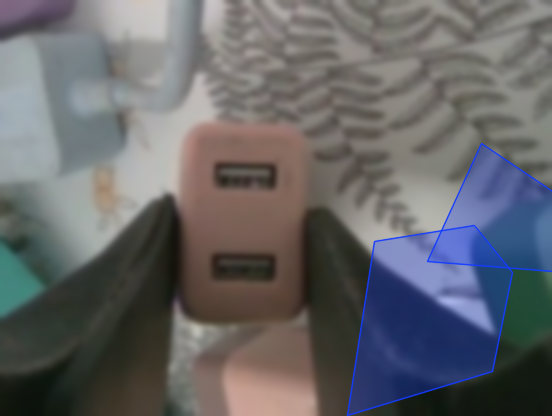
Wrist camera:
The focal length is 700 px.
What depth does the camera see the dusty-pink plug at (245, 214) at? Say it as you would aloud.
Fourteen centimetres.

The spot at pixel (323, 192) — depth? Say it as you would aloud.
Eighteen centimetres.

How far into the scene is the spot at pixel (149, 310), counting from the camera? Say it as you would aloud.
Eleven centimetres.

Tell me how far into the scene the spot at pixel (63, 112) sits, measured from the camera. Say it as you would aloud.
Twenty centimetres.

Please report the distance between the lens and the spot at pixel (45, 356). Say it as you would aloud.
Seven centimetres.

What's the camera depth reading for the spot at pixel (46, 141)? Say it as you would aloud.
Twenty centimetres.

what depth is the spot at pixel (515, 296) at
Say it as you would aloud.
Thirteen centimetres.

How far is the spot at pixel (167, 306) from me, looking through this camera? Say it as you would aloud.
Thirteen centimetres.

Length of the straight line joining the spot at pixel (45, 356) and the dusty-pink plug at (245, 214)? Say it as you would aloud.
Seven centimetres.

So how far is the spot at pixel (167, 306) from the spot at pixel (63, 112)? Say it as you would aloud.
Ten centimetres.

